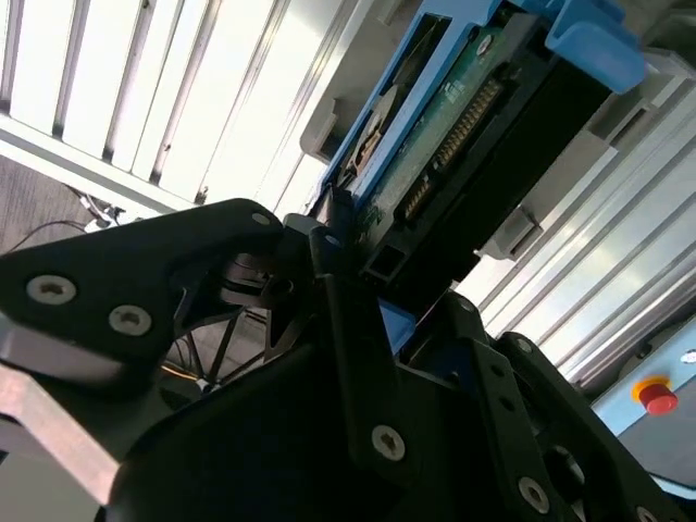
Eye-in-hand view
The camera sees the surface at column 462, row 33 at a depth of 0.122 m.
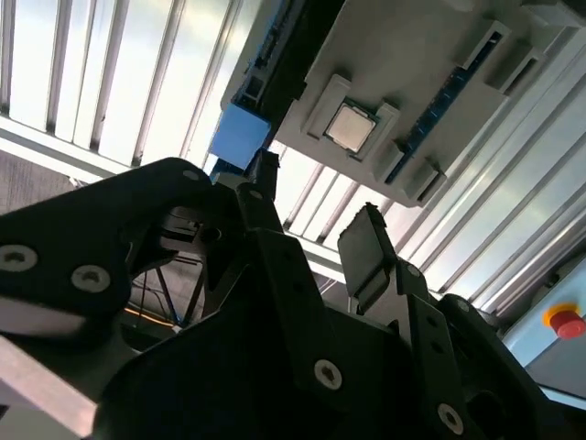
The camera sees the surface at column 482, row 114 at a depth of 0.306 m.
